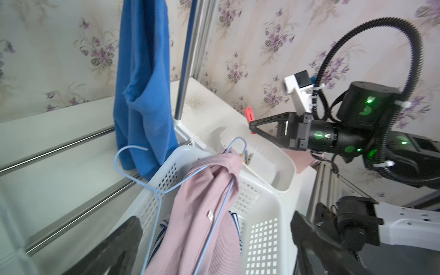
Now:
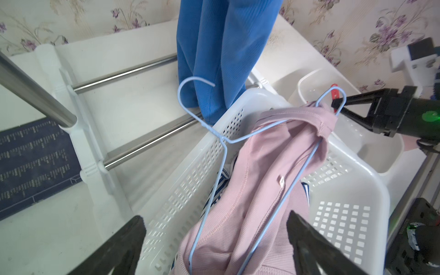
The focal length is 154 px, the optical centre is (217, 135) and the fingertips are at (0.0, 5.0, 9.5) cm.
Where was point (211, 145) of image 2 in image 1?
[148, 199]
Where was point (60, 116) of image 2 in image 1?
out of view
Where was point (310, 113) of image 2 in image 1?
[222, 158]
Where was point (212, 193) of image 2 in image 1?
[152, 244]
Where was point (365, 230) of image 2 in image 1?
[276, 236]
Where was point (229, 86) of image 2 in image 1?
[157, 149]
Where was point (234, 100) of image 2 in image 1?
[165, 158]
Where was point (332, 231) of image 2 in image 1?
[260, 247]
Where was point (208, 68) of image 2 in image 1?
[141, 137]
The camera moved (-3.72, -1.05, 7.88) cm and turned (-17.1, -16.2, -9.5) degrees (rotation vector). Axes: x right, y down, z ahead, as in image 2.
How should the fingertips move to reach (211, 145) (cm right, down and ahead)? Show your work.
Same point in image 1: (148, 199)
Lens distortion: small
Corrected for the turn = (148, 199) rotated by (17.1, 16.2, 9.5) degrees = (194, 140)
Shift in x = 194 - 211 = -17 px
Pixels from centre = 194 - 217 = -23 px
Depth = (focal length * move right - pixels from centre * move ahead) / shift = (154 * (-3.72) - (-23) * 7.88) / (-17) = (-572.88 - (-181.24)) / (-17) = -391.64 / (-17) = 23.0 cm
Right of the camera = (x - centre x) * depth / focal length = (211 - 217) * 23.0 / 154 = -0.9 cm
Down from the camera = (y - centre y) * depth / focal length = (145 - 135) * 23.0 / 154 = 1.5 cm
Offset = (right, down, depth) - fingertips = (-0.9, 1.5, 23.0) - (0.0, 5.0, 9.5) = (-0.9, -3.5, 13.5) cm
Between the fingers? no
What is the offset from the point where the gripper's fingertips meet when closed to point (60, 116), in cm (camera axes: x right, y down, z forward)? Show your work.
Same point in image 1: out of view, so can't triangulate
Depth ~ 21.3 cm
Right of the camera = (x - centre x) * depth / focal length = (60 - 217) * 21.3 / 154 = -21.7 cm
Down from the camera = (y - centre y) * depth / focal length = (116 - 135) * 21.3 / 154 = -2.6 cm
Offset = (right, down, depth) - fingertips = (-21.7, -2.6, 21.3) - (0.0, 5.0, 9.5) = (-21.7, -7.6, 11.8) cm
Between the fingers? no
